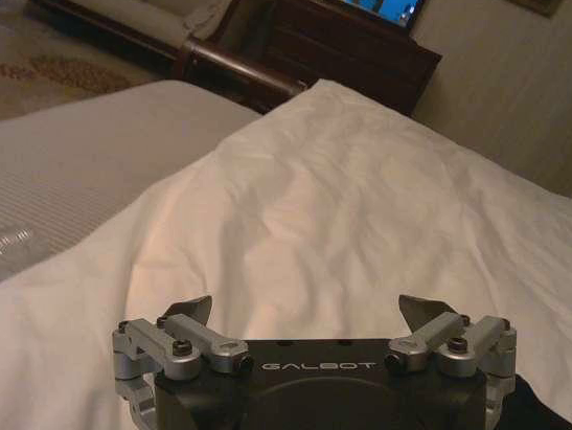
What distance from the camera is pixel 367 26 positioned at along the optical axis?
2.623 metres

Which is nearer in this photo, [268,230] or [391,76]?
[268,230]

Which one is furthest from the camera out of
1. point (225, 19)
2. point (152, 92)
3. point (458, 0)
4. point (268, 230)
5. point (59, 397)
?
point (458, 0)

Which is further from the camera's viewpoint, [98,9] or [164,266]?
[98,9]

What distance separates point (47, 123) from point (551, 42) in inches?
129.73

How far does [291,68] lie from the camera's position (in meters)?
2.816

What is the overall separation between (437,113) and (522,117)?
0.619 metres

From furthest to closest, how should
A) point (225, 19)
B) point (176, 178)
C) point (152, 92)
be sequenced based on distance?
1. point (225, 19)
2. point (152, 92)
3. point (176, 178)

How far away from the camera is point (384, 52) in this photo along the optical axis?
2.661 metres

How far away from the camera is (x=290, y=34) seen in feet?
8.944

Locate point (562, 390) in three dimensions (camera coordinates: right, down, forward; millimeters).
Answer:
(266, 169, 398)

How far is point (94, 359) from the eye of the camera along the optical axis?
0.227m

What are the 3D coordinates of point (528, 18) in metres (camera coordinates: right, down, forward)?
(1.695, -1.374, 2.852)

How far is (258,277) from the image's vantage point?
37.0 cm

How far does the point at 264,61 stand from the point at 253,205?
259.1 centimetres

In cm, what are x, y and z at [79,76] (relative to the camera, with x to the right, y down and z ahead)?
(-117.8, -79.0, 233.6)

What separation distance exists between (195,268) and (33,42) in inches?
113.35

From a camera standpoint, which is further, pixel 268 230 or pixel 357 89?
pixel 357 89

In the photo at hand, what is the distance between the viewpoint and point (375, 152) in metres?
0.873

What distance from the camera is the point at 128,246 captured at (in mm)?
337

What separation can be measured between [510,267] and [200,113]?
36.29 inches

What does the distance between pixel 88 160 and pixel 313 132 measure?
438mm

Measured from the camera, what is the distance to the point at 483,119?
3169 mm
